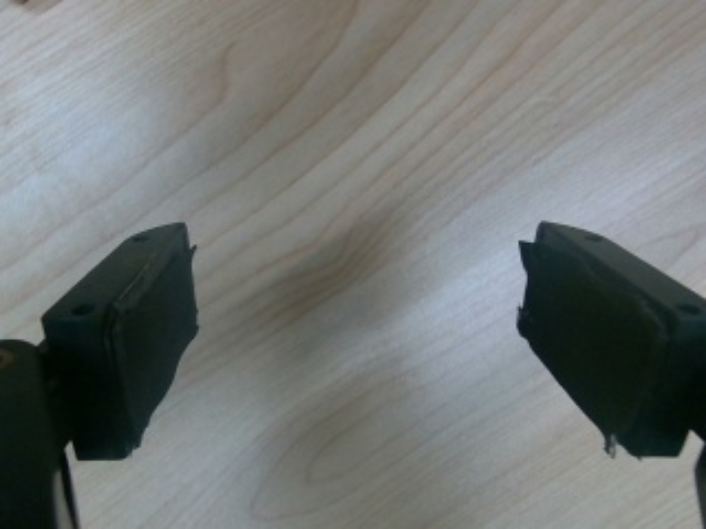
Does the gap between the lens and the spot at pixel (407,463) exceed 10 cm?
yes
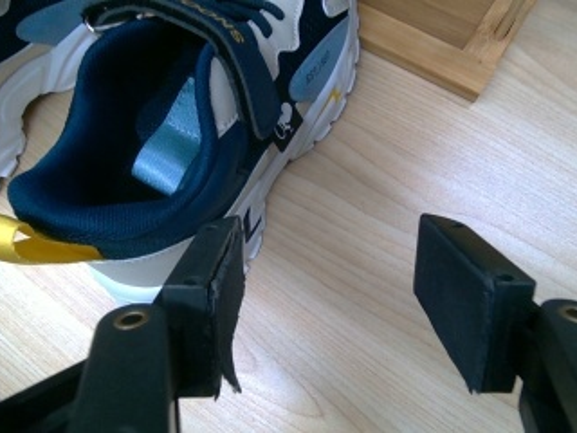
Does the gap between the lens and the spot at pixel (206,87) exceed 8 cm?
yes
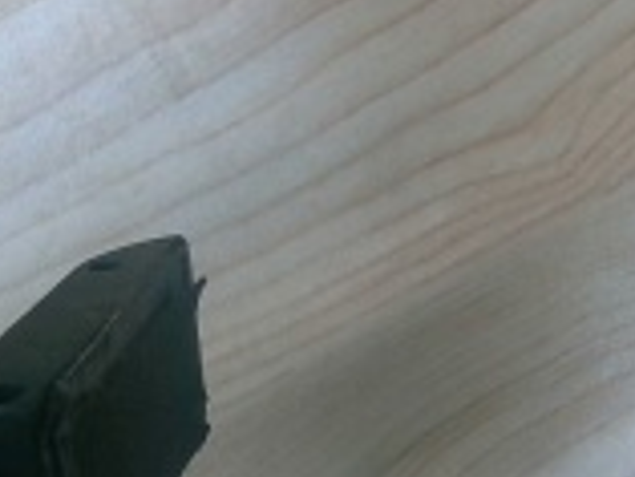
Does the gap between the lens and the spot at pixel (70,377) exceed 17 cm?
no
